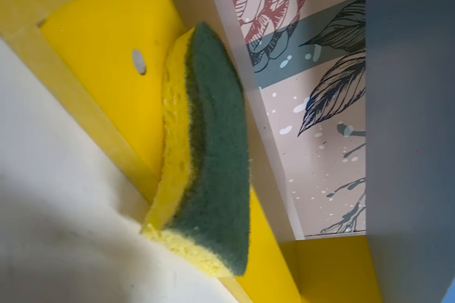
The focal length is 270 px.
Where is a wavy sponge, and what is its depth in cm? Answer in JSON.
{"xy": [198, 216], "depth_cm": 10.1}
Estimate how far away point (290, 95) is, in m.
0.528
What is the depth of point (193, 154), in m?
0.109
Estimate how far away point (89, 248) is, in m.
0.092
